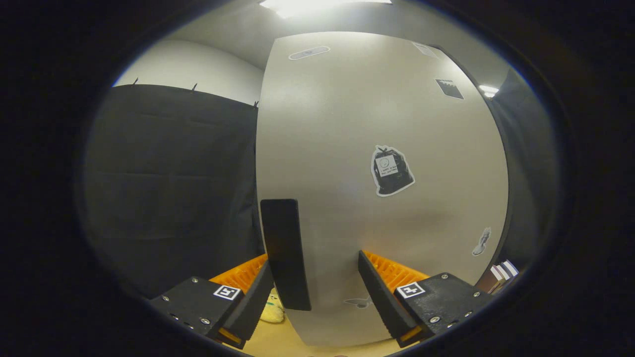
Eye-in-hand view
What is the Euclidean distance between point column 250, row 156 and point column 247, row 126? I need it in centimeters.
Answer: About 27.6 cm
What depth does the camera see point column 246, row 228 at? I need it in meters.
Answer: About 0.848 m
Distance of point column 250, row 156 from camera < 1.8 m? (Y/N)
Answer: Y
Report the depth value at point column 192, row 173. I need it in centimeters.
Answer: About 66.8 cm
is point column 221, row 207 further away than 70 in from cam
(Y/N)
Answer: N
